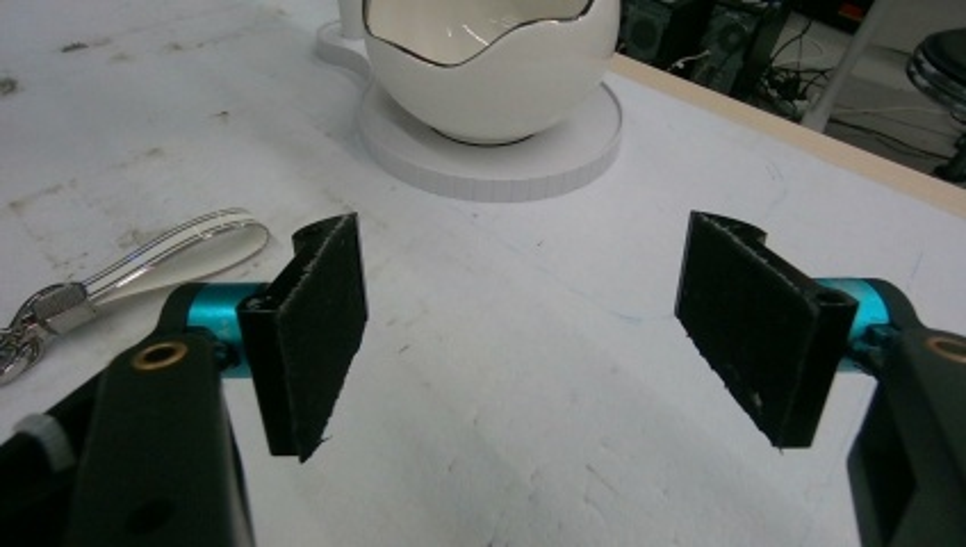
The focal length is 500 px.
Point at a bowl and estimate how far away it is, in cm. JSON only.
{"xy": [488, 64], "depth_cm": 22.0}
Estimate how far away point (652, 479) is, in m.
0.171
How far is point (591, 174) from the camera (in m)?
0.281
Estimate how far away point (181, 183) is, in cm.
27.0
